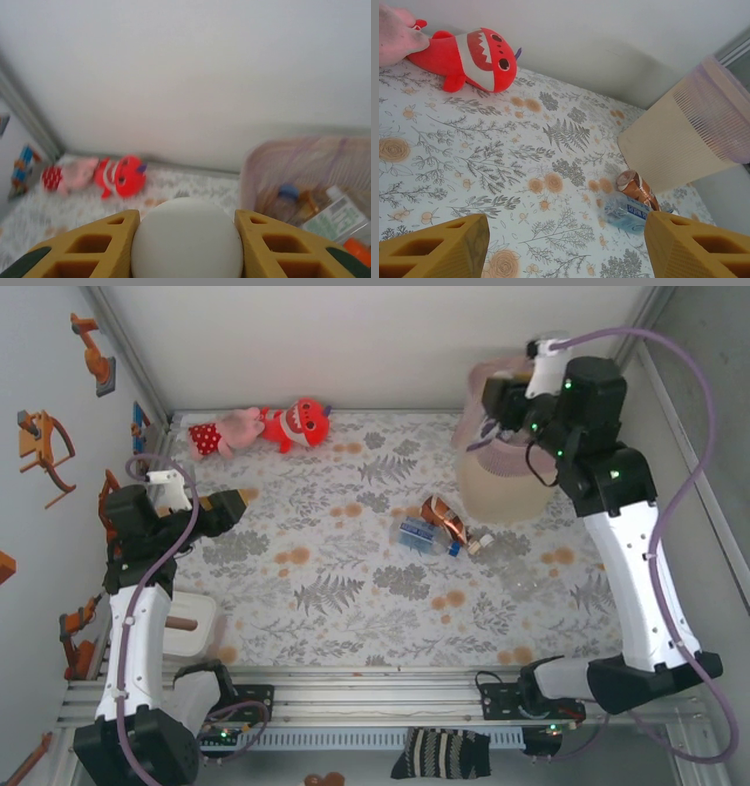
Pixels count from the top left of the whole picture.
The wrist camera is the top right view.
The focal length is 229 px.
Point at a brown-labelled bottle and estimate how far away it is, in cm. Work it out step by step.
Location: (637, 187)
Endpoints: (618, 176), (656, 198)
Size in the image = sqrt((656 - 618)^2 + (198 - 176)^2) = 44 px
Actual size: about 9.5 cm
Distance = focal length * actual size / size in the image = 229 * 9.5 / 44 = 49.4 cm
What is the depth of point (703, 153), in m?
0.483
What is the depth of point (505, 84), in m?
0.437
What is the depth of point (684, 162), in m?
0.516
